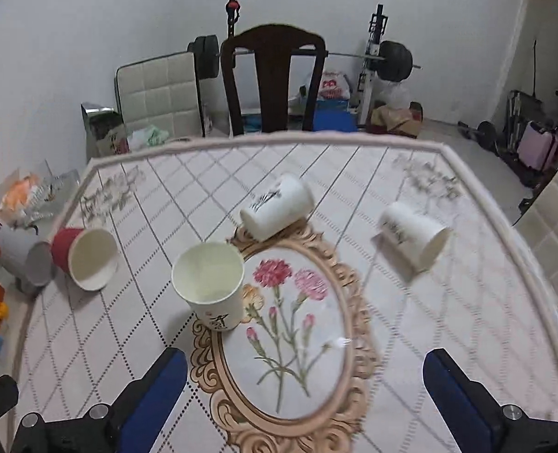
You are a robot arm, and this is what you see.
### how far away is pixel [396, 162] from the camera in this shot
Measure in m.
0.573 meters

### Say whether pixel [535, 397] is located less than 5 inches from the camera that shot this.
no

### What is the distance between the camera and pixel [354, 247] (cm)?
40.4 centimeters

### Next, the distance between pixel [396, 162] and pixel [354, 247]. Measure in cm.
28.0 centimeters

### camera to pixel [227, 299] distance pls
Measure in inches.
10.0 inches

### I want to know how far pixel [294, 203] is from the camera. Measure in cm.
39.2 centimeters

